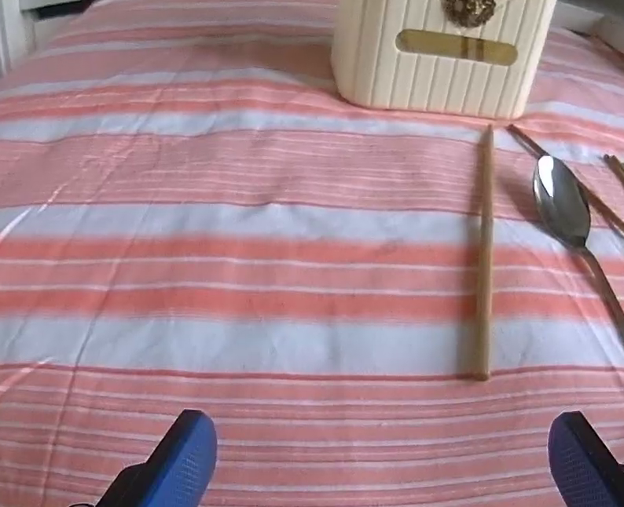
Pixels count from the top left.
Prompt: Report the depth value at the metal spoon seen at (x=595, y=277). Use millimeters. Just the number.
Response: 230

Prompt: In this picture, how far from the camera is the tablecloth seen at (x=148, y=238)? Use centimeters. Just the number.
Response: 23.3

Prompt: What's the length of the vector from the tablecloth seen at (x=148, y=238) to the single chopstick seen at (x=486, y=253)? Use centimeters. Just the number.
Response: 16.9

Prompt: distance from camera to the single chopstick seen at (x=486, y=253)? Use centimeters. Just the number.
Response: 23.2

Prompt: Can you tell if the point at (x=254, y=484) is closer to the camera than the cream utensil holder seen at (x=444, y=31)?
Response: yes

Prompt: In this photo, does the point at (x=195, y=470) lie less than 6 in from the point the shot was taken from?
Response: yes

